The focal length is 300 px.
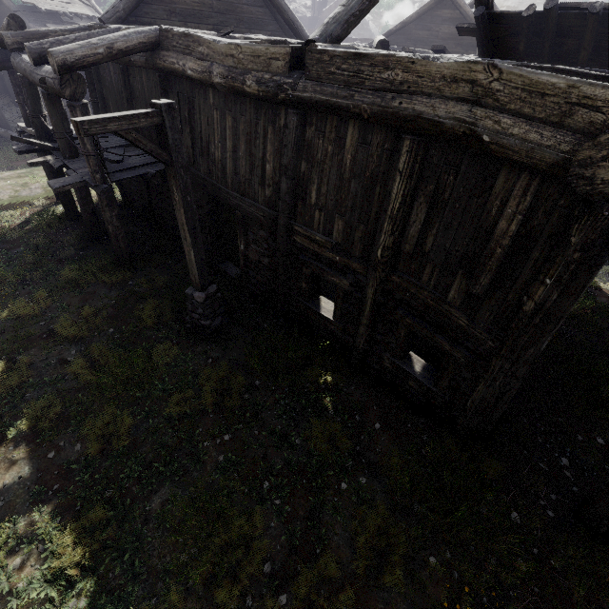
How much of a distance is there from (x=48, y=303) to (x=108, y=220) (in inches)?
106

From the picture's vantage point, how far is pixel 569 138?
315cm

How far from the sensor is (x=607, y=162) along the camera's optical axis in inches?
117

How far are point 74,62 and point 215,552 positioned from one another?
9.50 metres

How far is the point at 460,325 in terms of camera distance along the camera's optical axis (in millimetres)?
4848

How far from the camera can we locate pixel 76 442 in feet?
17.7

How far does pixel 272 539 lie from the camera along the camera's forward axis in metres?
4.46

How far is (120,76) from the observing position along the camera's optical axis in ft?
29.6

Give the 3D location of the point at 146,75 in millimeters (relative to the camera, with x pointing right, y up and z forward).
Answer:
(-4284, 6189, 8234)

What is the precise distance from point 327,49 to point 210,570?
7583mm

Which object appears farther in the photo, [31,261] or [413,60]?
[31,261]

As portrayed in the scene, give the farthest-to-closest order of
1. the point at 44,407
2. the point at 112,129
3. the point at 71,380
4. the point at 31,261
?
the point at 31,261 → the point at 71,380 → the point at 44,407 → the point at 112,129

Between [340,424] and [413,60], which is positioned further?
[340,424]

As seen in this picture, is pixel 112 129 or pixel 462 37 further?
pixel 462 37

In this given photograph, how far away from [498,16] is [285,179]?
808 centimetres

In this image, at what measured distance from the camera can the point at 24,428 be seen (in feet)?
18.0

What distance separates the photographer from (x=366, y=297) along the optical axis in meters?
5.89

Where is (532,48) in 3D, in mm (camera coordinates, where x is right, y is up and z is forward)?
(6514, 7330, 8703)

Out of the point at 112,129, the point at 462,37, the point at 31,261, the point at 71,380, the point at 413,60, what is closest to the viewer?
the point at 413,60

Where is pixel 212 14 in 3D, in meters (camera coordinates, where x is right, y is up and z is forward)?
(-3.56, 11.22, 11.79)

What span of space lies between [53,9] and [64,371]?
77.6ft

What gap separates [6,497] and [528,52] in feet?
51.5

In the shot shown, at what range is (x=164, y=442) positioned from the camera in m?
5.43
